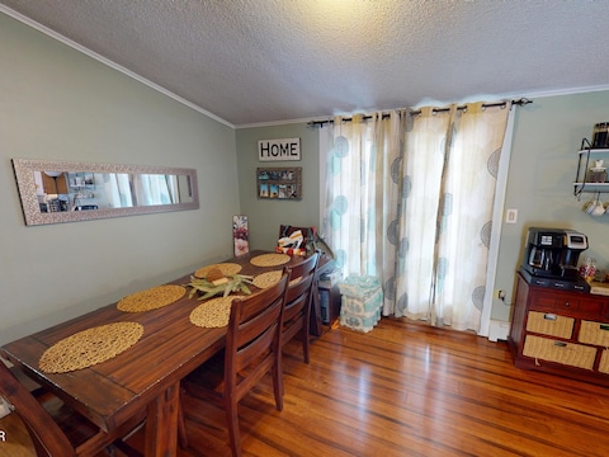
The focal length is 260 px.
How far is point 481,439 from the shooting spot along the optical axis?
4.50 ft

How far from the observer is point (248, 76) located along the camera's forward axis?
2137mm

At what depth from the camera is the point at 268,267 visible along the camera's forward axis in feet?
7.46

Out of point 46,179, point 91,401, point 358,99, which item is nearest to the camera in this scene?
point 91,401

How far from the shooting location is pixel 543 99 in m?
1.81

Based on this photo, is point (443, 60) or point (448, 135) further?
point (448, 135)

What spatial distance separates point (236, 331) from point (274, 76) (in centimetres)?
188

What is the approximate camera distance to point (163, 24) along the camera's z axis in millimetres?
1690

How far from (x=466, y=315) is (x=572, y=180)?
1404mm

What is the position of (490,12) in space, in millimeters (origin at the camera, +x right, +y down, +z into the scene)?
(939, -1082, 1207)

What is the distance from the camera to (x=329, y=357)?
2.16 metres

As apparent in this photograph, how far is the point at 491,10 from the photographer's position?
3.93ft

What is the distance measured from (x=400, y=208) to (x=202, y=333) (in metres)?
1.94

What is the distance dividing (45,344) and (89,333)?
145mm

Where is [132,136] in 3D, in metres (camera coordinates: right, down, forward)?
(-1.41, -0.77, 2.37)

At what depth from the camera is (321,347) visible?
7.54 feet

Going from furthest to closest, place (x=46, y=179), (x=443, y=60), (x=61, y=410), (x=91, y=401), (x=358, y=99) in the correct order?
(x=358, y=99) > (x=46, y=179) > (x=443, y=60) > (x=61, y=410) > (x=91, y=401)

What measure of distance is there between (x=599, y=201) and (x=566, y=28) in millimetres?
1290

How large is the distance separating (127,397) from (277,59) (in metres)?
2.02

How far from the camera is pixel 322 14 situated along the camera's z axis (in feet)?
4.64

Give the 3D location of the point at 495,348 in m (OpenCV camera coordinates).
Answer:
(1.69, 1.05, 2.12)

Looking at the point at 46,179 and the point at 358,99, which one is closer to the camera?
the point at 46,179

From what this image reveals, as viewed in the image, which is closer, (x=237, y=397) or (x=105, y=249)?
(x=237, y=397)
